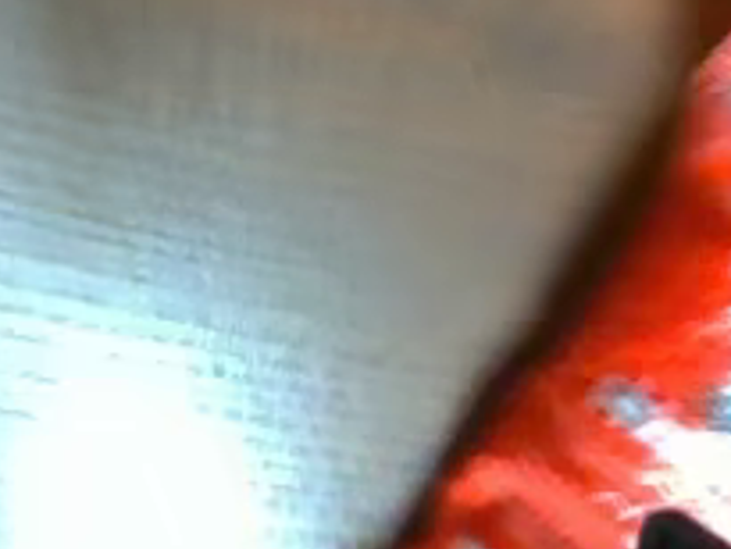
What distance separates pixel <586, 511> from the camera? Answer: 16.6 cm or so.
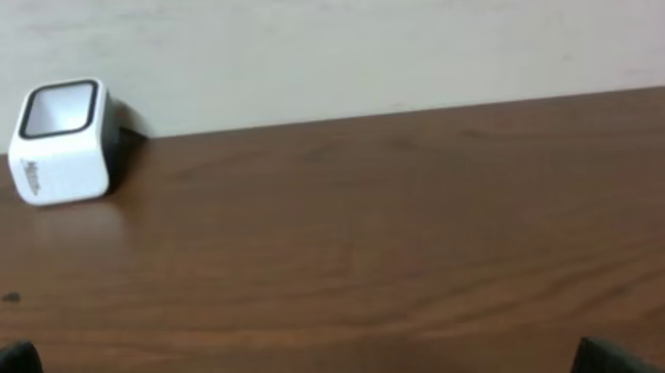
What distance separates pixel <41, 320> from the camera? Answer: 35.4 cm or so.
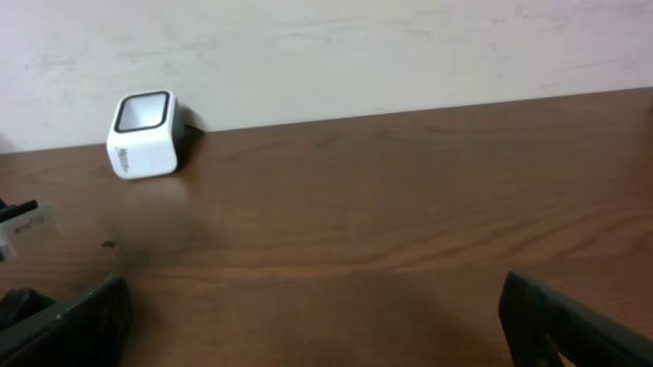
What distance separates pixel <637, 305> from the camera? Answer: 27.7 cm or so.
